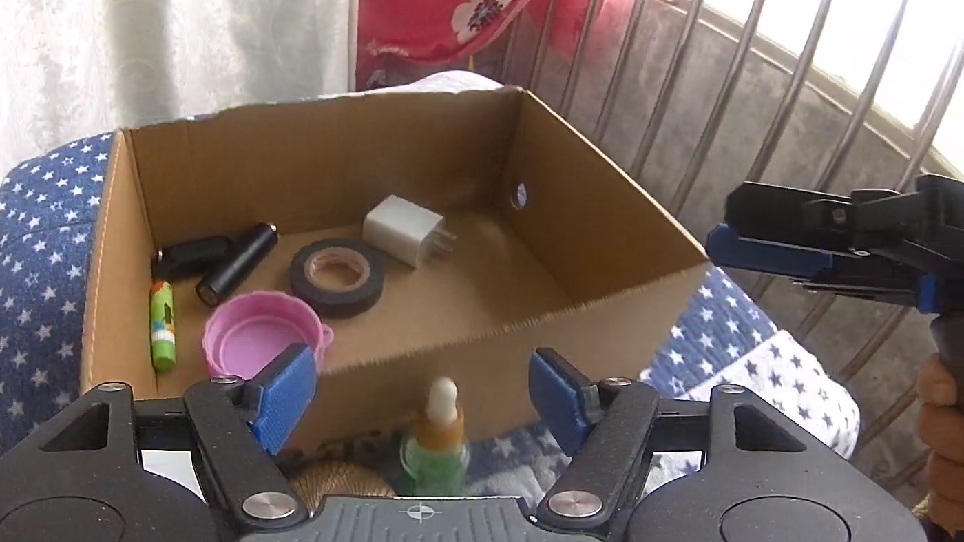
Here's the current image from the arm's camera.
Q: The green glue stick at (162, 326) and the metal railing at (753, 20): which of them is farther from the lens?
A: The metal railing, it's more distant.
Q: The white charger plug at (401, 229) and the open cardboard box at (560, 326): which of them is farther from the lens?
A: The white charger plug, it's more distant.
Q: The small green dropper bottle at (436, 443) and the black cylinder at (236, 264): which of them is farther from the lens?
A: The black cylinder, it's more distant.
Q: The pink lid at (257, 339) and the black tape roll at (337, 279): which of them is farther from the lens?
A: The black tape roll, it's more distant.
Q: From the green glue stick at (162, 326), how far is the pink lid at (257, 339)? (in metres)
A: Around 0.060 metres.
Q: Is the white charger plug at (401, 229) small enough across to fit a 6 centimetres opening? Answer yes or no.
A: yes
